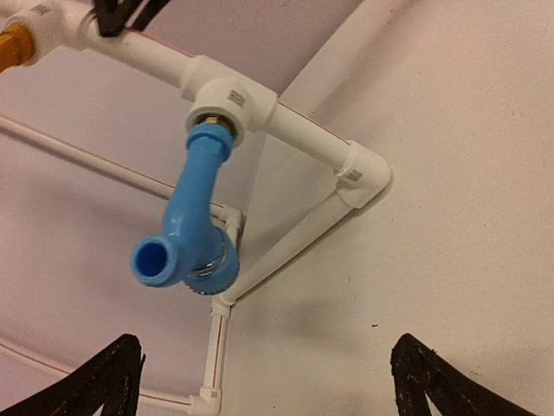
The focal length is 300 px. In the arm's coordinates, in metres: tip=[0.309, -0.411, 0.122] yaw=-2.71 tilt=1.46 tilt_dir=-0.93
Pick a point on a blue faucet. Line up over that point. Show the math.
Blue faucet: at (193, 253)
Where the gripper would land: (451, 369)
Error right in the picture ~ -0.010 m
Error up in the picture ~ 0.040 m
Picture right, in the arm's axes = (cos(yaw), sin(yaw)) = (cos(-2.71), sin(-2.71)) = (-0.908, -0.418)
Picture up, in the arm's axes = (-sin(yaw), cos(yaw)) = (0.418, -0.908)
Move = error right * picture right + error up * picture up = -0.010 * (-0.908, -0.418) + 0.040 * (0.418, -0.908) = (0.026, -0.032) m
New position = tip + move = (0.309, -0.411) + (0.026, -0.032) = (0.335, -0.443) m
Distance to move = sqrt(0.026**2 + (-0.032)**2) = 0.041 m
Lined up before the move (within 0.02 m)? 0.041 >= 0.02, so no
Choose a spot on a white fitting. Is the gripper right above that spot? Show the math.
White fitting: at (331, 208)
Where the gripper would land: (451, 369)
Error right in the picture ~ -0.040 m
Error up in the picture ~ 0.171 m
Picture right, in the arm's axes = (cos(yaw), sin(yaw)) = (cos(-2.71), sin(-2.71)) = (-0.908, -0.418)
Picture up, in the arm's axes = (-sin(yaw), cos(yaw)) = (0.418, -0.908)
Move = error right * picture right + error up * picture up = -0.040 * (-0.908, -0.418) + 0.171 * (0.418, -0.908) = (0.108, -0.139) m
New position = tip + move = (0.309, -0.411) + (0.108, -0.139) = (0.417, -0.550) m
Distance to move = sqrt(0.108**2 + (-0.139)**2) = 0.176 m
Lined up (within 0.02 m)? 0.176 >= 0.02, so no
